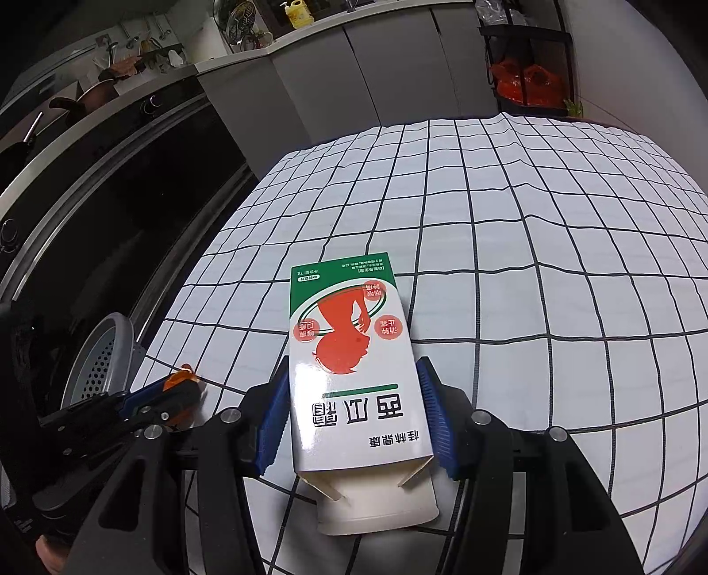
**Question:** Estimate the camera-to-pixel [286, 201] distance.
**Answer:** 30.4 cm

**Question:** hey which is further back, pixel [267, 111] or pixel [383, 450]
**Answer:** Pixel [267, 111]

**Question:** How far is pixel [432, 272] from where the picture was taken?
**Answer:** 16.5 cm

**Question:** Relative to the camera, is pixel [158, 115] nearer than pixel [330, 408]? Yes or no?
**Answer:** No

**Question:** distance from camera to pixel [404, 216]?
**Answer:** 20.9 cm

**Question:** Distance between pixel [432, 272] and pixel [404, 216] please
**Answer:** 6.7 cm

